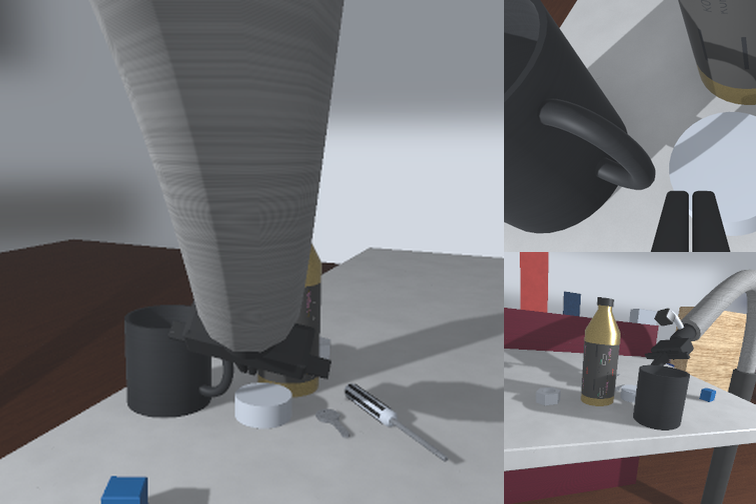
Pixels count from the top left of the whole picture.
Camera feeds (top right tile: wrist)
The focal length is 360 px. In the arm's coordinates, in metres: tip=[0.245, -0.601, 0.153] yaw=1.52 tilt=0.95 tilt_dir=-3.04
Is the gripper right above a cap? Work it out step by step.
Cap: at (734, 168)
Going straight down, the gripper lands at: (717, 251)
Gap right in the image ≈ 0.011 m
Gap up in the image ≈ 0.031 m
Image right, in the arm's axes = (cos(yaw), sin(yaw)) = (cos(1.52), sin(1.52)) = (0.051, 0.999)
Image up, in the arm's axes = (-sin(yaw), cos(yaw)) = (-0.999, 0.051)
Move = gap right * image right + gap up * image up = 0.011 * (0.051, 0.999) + 0.031 * (-0.999, 0.051) = (-0.030, 0.013) m
Goal = tip + move = (0.245, -0.601) + (-0.030, 0.013) = (0.215, -0.588) m
Length of the move = sqrt((-0.030)^2 + 0.013^2) = 0.033 m
Lined up (within 0.02 m)? 0.033 >= 0.02, so no
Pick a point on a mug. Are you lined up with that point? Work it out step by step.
Mug: at (516, 131)
Going straight down, the gripper lands at: (717, 251)
Gap right in the image ≈ -0.059 m
Gap up in the image ≈ 0.026 m
Image right, in the arm's axes = (cos(yaw), sin(yaw)) = (cos(1.52), sin(1.52)) = (0.051, 0.999)
Image up, in the arm's axes = (-sin(yaw), cos(yaw)) = (-0.999, 0.051)
Move = gap right * image right + gap up * image up = -0.059 * (0.051, 0.999) + 0.026 * (-0.999, 0.051) = (-0.029, -0.058) m
Goal = tip + move = (0.245, -0.601) + (-0.029, -0.058) = (0.216, -0.659) m
Length of the move = sqrt((-0.029)^2 + (-0.058)^2) = 0.065 m
Lined up (within 0.02 m)? 0.065 >= 0.02, so no
